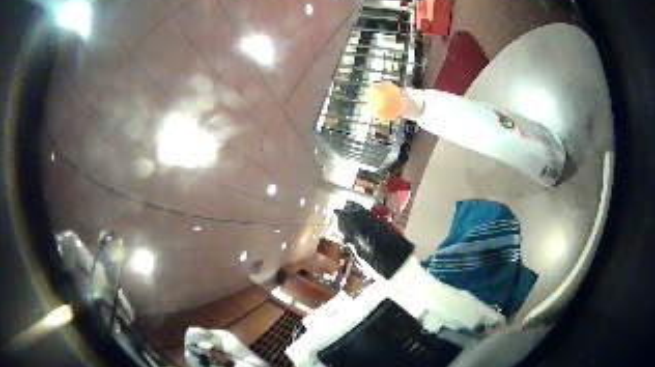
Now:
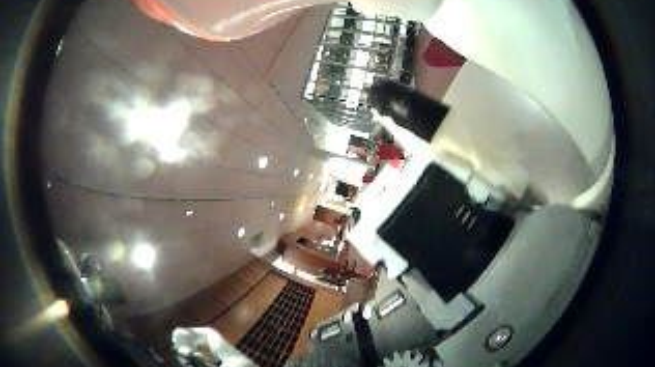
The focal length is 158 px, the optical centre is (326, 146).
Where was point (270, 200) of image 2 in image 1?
[274, 228]
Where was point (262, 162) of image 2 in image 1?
[270, 189]
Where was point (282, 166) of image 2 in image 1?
[289, 196]
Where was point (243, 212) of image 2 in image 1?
[246, 237]
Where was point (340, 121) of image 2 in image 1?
[348, 154]
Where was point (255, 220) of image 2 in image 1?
[257, 247]
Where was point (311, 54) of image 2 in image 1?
[324, 90]
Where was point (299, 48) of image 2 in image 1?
[314, 84]
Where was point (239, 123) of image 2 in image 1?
[253, 149]
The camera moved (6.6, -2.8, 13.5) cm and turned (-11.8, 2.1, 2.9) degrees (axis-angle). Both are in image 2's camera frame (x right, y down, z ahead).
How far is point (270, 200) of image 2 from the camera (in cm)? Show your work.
Match in image 1: (274, 228)
Lens distortion: too large to triangulate
Estimated depth ≈ 384.1 cm
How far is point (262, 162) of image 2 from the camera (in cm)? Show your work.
Match in image 1: (270, 189)
Lens distortion: small
Corrected for the turn = (270, 189) rotated by (11.8, -2.1, -2.9) degrees = (267, 159)
Disparity in x = 267 - 262 = 5 px, too small to triangulate
Estimated depth ≈ 323.3 cm
